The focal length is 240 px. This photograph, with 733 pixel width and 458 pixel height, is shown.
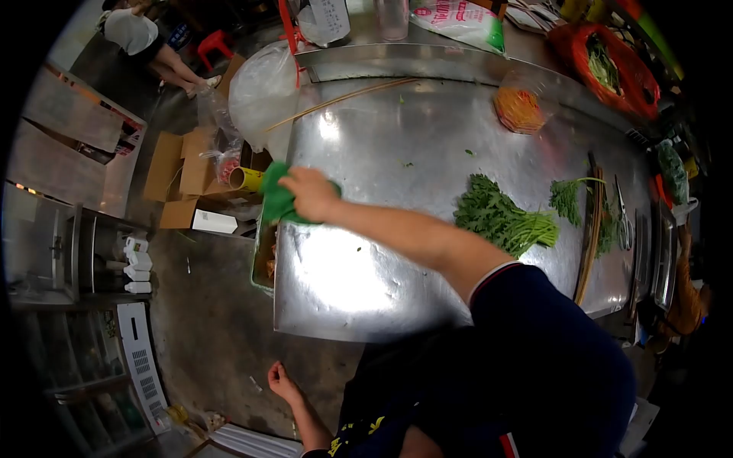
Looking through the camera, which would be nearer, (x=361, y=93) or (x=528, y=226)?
(x=528, y=226)

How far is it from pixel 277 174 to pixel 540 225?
54.7 centimetres

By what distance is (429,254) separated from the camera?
0.846ft

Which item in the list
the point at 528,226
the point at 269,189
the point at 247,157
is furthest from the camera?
the point at 247,157

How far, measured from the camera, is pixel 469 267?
0.742ft

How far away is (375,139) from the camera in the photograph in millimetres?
463

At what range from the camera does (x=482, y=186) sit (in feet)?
1.288

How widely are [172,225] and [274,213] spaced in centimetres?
117.1

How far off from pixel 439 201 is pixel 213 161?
118.0 cm

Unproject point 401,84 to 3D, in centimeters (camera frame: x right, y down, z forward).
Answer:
(9.8, -35.1, 48.2)

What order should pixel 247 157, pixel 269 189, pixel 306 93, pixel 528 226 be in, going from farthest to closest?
pixel 247 157, pixel 306 93, pixel 269 189, pixel 528 226

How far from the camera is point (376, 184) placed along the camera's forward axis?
0.451 m

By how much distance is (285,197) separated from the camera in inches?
17.81

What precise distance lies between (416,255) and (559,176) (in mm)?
467

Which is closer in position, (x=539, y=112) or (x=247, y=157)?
(x=539, y=112)

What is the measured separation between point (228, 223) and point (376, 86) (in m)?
0.830

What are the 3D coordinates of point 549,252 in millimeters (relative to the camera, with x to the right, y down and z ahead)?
(405, 48, 382)

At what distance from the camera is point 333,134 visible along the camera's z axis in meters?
0.474

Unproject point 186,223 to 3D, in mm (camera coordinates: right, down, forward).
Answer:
(-1000, -38, 1076)

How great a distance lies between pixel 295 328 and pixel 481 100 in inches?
26.35

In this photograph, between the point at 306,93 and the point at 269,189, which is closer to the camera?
the point at 269,189

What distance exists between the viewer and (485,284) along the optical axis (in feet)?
0.644

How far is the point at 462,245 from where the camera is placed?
0.762 feet
